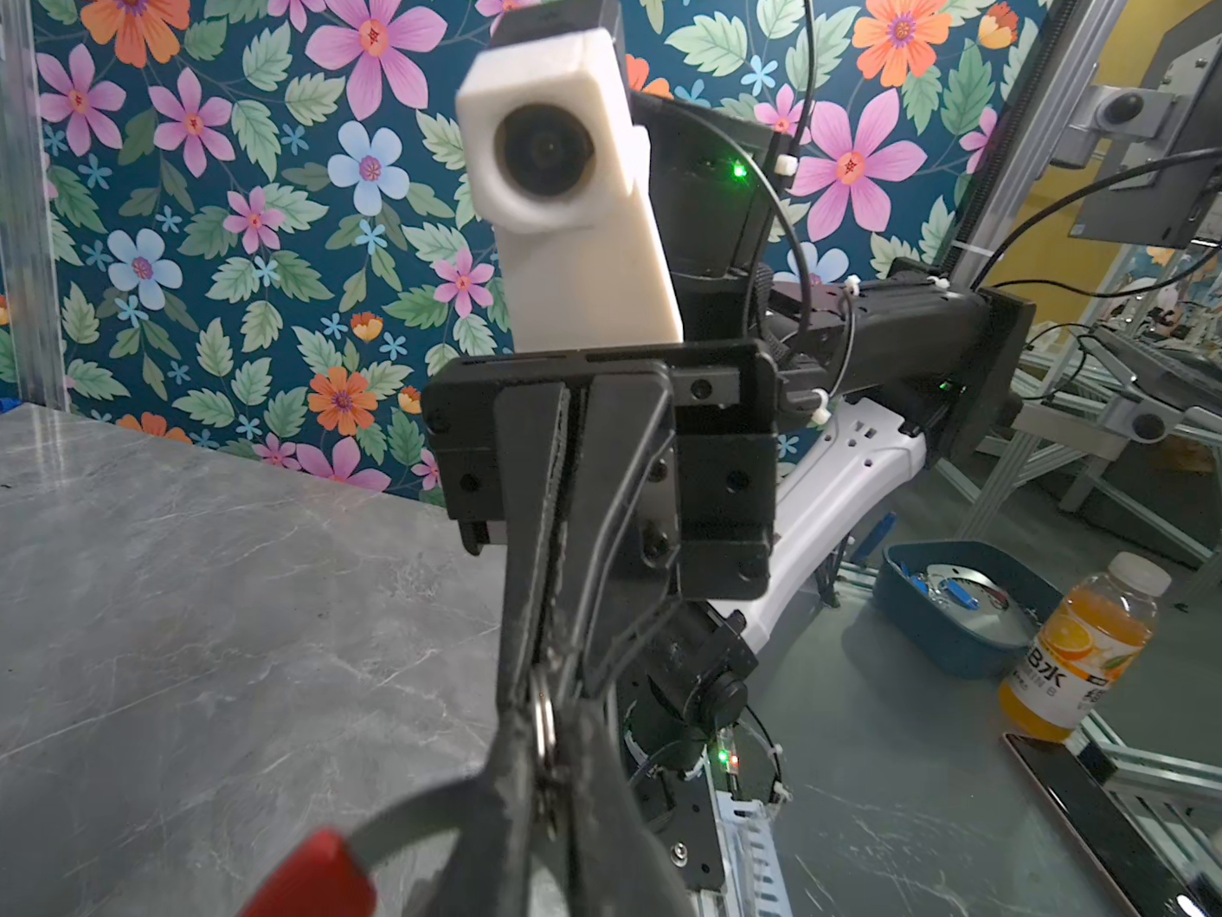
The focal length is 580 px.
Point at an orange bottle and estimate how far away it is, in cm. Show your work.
Pixel: (1098, 629)
Edges: (1022, 731), (1149, 561)
Size in pixels = sqrt((1149 - 1022)**2 + (731 - 561)**2) = 212 px
Real size ~ 20.1 cm
Distance from the camera = focal length * real size / size in pixels = 580 * 20.1 / 212 = 55.0 cm
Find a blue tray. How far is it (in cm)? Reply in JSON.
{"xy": [971, 657], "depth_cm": 64.1}
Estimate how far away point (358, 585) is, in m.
0.571
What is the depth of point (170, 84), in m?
0.610
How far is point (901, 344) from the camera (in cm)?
32.8
